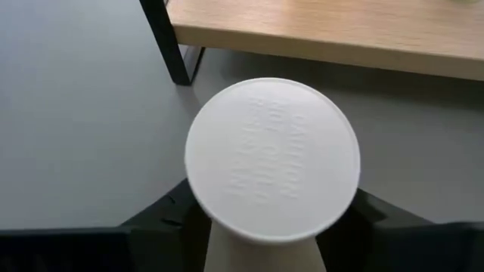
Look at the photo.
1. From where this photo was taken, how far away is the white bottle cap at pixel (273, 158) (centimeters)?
about 6.5cm
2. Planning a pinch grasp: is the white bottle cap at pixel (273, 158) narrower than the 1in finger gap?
nope
